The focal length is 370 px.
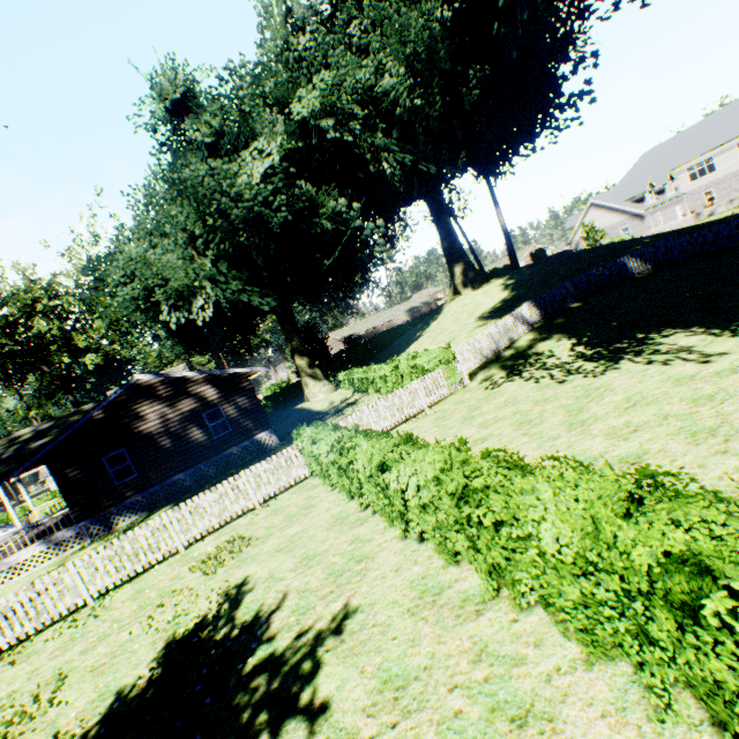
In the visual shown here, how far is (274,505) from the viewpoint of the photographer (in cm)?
1225

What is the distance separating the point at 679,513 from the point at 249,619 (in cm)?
706

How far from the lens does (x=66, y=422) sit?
21.0 metres

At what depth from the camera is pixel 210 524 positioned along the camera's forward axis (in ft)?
39.1

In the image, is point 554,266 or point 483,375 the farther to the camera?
point 554,266

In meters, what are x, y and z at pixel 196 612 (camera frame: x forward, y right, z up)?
(7.80, -3.65, -5.13)

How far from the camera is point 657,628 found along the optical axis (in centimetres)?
304

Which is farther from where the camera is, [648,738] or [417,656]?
[417,656]

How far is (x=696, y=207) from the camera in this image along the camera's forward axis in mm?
48438

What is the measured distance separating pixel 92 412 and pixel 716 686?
22356 millimetres

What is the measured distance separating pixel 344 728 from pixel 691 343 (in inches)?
497

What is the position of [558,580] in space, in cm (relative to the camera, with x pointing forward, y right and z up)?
(380, 194, -217)

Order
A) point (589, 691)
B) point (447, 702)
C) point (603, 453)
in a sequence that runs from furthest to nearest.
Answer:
point (603, 453), point (447, 702), point (589, 691)

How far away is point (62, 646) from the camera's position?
349 inches

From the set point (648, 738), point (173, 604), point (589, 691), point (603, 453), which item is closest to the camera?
point (648, 738)

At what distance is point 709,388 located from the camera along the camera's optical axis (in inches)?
312

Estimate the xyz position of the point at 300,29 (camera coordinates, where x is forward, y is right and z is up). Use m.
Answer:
(22.61, -4.20, 20.81)

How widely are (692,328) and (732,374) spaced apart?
477 centimetres

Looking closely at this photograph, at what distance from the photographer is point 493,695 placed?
3.85m

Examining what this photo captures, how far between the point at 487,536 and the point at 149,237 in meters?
28.6

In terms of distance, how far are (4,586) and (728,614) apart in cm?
2511

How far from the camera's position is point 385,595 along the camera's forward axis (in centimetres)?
596

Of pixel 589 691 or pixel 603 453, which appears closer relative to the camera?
pixel 589 691
